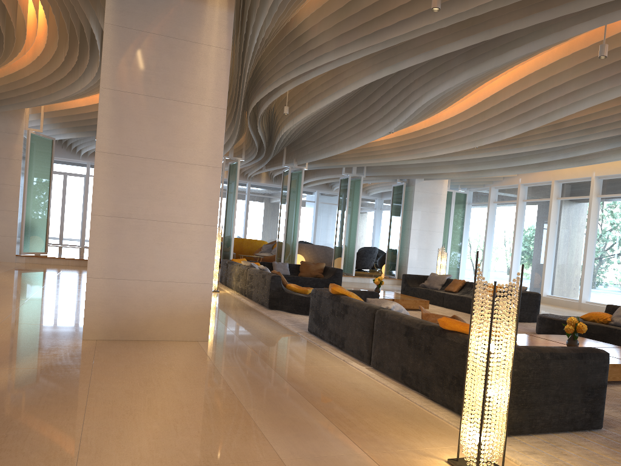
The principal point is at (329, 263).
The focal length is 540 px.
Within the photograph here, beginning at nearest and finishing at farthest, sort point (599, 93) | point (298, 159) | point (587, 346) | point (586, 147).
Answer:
point (587, 346) < point (599, 93) < point (586, 147) < point (298, 159)

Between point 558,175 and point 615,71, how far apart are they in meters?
8.59

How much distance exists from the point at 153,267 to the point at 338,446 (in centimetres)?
325

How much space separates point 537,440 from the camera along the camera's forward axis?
3489mm

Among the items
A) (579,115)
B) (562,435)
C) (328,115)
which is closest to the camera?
(562,435)

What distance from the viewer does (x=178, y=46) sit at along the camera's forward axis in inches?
217

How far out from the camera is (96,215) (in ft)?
17.5

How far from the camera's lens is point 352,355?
18.3 feet

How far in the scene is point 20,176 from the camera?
13.7 metres

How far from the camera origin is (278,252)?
17.0m

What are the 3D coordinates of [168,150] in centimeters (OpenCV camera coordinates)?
(-165, -117, 555)

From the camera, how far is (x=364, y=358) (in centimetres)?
530

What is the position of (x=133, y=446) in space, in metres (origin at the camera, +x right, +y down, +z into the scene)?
(-1.04, 0.97, 2.87)

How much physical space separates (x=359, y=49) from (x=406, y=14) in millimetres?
903

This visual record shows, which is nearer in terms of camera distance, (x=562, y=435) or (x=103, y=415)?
(x=103, y=415)

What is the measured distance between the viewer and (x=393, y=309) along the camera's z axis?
5.42 metres

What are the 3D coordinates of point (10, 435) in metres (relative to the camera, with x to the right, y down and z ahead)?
(-1.70, 0.92, 2.87)

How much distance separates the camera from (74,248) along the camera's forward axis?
19.6m

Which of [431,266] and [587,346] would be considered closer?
[587,346]

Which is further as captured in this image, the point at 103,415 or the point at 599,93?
the point at 599,93

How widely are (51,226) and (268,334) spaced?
1732cm

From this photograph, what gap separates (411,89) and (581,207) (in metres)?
8.27

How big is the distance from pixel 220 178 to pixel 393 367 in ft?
8.92
